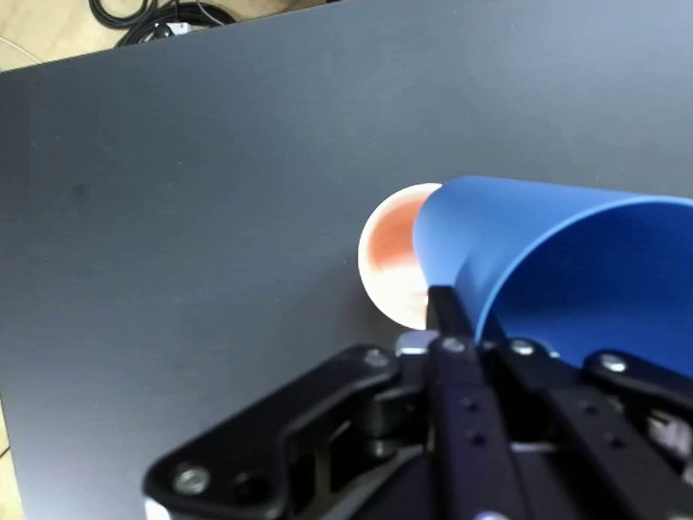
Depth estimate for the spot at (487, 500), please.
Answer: About 7.3 centimetres
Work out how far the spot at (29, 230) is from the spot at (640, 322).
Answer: About 51.0 centimetres
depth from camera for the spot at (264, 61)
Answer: About 50.3 centimetres
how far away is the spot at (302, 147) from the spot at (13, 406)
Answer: About 35.9 centimetres
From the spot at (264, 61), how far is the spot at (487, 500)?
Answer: About 48.8 centimetres
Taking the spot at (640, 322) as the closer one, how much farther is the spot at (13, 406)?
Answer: About 32.1 centimetres
